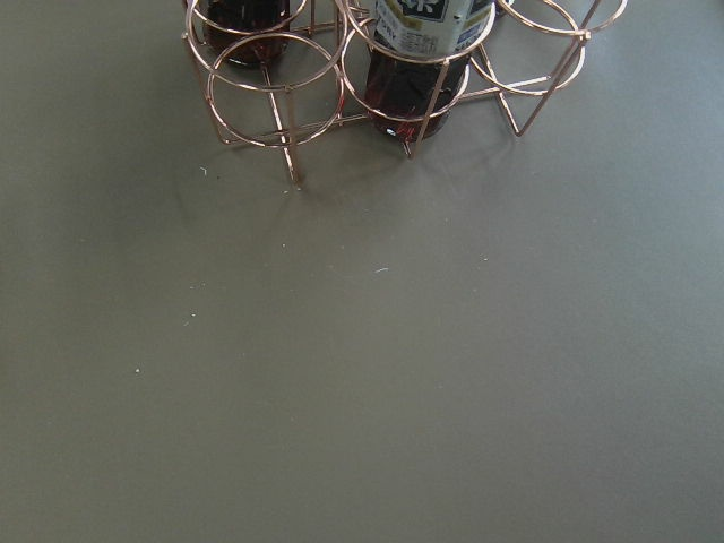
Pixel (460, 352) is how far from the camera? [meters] That's 0.363 meters.
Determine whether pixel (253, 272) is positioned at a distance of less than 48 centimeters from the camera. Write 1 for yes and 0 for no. 1
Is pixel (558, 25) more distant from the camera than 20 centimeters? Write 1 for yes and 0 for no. 1
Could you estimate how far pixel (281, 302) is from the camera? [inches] Estimated at 14.3 inches.
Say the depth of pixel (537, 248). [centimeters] Around 39.0 centimeters.
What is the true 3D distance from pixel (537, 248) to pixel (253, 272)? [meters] Straight line: 0.208 meters.
